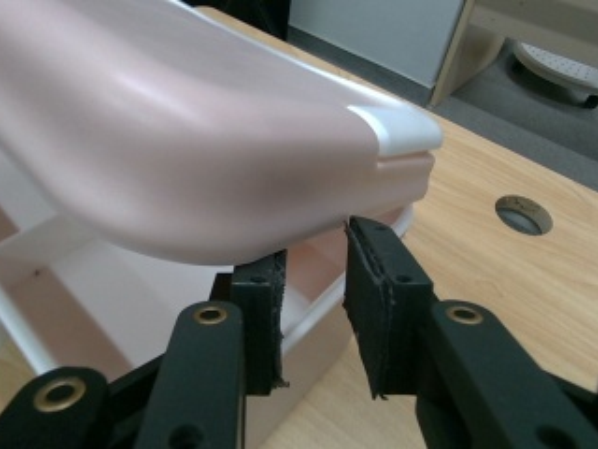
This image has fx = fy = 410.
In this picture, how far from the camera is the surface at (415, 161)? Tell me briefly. The surface at (415, 161) sits about 152 millimeters away.
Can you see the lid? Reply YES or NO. YES.
